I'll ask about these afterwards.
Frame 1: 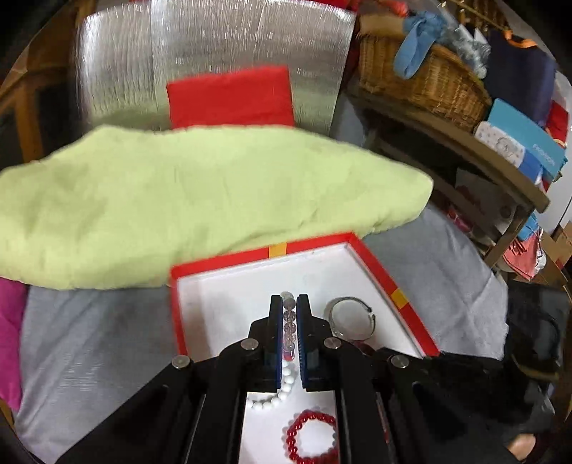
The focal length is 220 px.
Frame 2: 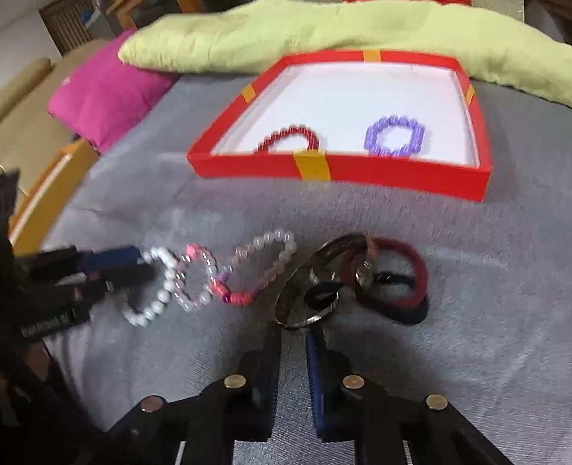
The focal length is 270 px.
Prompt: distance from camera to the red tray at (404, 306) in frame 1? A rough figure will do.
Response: 251 millimeters

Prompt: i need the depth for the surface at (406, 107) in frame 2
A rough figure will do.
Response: 242 millimeters

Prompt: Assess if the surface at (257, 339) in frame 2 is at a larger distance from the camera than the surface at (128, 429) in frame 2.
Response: yes

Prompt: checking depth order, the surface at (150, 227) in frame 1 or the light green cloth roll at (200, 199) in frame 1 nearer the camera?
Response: the surface at (150, 227) in frame 1

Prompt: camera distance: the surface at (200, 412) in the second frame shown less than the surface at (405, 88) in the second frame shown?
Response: yes

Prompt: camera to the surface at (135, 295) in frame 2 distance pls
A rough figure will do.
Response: 198 millimeters

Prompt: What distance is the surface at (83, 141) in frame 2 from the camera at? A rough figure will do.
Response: 448 millimeters

